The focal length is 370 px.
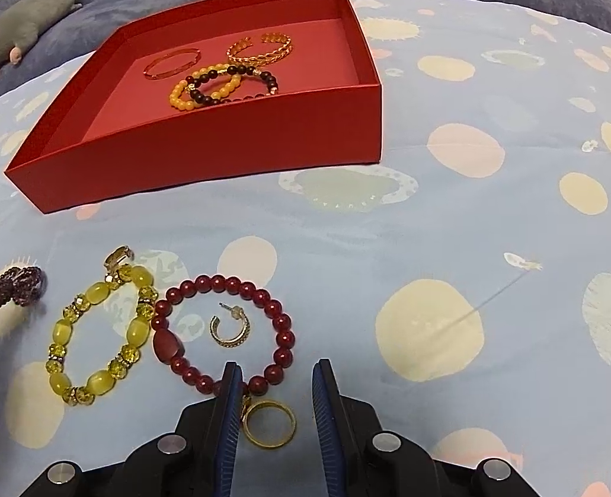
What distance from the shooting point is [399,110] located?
0.228m

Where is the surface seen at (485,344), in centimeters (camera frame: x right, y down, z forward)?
(7.5, 3.8, 13.6)

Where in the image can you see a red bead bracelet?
(224,333)

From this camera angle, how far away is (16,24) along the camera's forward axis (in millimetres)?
724

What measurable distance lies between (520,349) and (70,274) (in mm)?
240

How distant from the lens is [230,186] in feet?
0.674

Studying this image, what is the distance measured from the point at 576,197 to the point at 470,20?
10.55 inches

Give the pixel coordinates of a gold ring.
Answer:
(270,423)

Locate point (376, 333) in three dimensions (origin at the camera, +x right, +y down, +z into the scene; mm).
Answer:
(29, 34, 147)

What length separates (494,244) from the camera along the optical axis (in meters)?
0.162

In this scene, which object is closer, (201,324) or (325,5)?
(201,324)

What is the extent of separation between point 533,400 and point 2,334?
11.42 inches

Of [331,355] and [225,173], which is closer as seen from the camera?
[331,355]

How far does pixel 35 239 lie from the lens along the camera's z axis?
0.211 metres

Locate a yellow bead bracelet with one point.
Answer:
(100, 339)

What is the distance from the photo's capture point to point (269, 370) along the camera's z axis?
0.460 feet

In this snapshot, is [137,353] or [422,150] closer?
[137,353]

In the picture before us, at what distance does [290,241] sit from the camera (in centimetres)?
17.8

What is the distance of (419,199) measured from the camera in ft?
0.600

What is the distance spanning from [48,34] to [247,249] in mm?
1214
